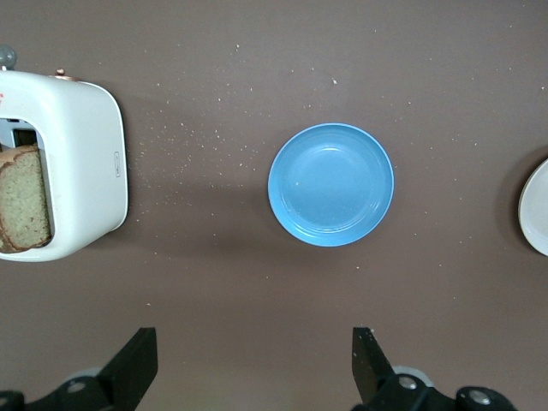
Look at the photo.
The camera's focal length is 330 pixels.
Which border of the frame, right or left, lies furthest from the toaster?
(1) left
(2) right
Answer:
2
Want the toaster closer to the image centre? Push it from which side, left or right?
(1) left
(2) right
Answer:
1
